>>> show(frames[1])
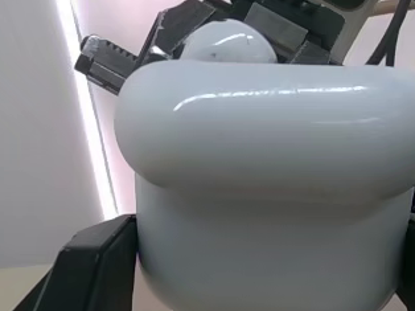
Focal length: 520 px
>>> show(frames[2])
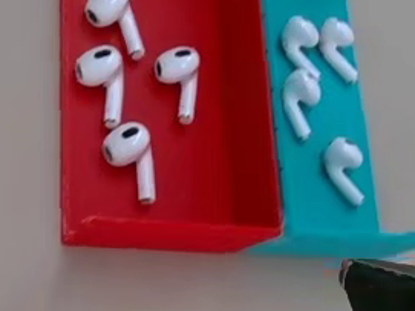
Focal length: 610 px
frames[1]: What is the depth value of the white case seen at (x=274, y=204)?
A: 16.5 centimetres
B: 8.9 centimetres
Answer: B
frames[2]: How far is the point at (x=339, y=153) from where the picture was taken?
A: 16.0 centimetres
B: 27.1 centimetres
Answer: B
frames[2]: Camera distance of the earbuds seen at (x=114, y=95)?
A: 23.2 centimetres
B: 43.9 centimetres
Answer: A
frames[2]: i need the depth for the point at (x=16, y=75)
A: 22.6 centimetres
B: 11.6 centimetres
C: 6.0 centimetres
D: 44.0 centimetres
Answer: A
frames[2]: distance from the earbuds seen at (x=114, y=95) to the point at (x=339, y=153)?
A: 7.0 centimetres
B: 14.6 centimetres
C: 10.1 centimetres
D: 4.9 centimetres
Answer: C
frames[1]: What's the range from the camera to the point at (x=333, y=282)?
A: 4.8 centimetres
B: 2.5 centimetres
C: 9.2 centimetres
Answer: C
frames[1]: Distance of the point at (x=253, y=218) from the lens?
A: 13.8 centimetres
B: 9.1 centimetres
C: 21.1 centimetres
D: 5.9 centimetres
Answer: B
